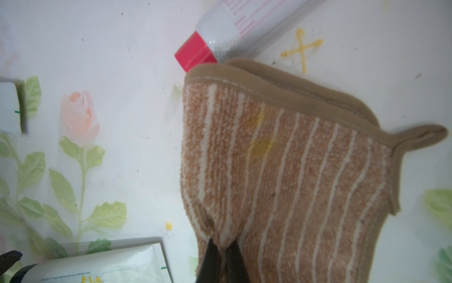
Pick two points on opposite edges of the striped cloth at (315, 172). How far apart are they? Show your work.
Physical span ~ 15.0 cm
Edges: (181, 169), (399, 175)
Span in the image = sqrt((399 - 181)**2 + (175 - 169)**2) = 218 px
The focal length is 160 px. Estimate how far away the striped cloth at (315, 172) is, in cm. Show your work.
Distance = focal length * physical span / span in the image = 160 * 15.0 / 218 = 11.0 cm
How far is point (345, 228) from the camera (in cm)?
11.5
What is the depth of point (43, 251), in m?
0.191
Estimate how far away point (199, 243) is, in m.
0.082
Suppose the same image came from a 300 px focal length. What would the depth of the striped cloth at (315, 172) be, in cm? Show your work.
Distance = focal length * physical span / span in the image = 300 * 15.0 / 218 = 20.6 cm
